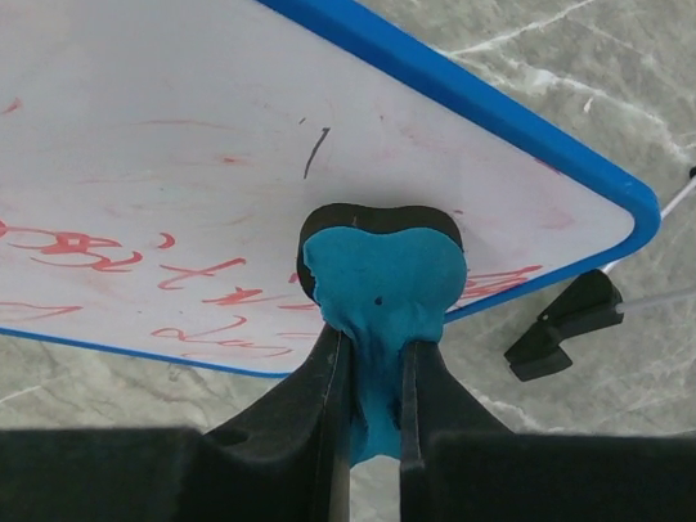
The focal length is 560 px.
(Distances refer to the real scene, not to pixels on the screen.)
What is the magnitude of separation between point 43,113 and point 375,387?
0.284 feet

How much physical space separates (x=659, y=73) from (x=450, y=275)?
0.803 feet

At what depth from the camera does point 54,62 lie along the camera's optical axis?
0.098 m

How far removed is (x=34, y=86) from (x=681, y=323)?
13.73 inches

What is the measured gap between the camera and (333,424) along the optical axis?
0.087 metres

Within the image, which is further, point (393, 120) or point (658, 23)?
point (658, 23)

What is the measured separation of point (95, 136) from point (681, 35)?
0.309 metres

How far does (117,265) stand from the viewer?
0.168 m

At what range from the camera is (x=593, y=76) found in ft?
0.940

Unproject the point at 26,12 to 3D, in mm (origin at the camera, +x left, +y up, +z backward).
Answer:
(49, 38, -90)

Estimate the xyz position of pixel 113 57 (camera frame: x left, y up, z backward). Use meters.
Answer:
(0.039, 0.034, -0.097)

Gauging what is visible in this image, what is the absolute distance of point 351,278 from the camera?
12.9cm

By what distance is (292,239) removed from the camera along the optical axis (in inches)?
6.02

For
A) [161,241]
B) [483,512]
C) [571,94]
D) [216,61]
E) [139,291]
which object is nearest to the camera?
[483,512]

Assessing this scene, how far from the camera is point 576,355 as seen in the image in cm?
31.6

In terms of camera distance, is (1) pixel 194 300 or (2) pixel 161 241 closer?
(2) pixel 161 241

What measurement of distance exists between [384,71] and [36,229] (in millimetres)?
103

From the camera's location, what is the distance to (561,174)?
0.384ft

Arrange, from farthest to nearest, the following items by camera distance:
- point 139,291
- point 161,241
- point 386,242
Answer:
point 139,291, point 161,241, point 386,242

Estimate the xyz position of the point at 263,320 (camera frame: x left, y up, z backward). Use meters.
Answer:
(0.030, -0.021, -0.203)

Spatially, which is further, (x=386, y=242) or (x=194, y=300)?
(x=194, y=300)

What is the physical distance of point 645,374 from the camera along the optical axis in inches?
12.88

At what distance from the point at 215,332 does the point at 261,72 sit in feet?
0.440
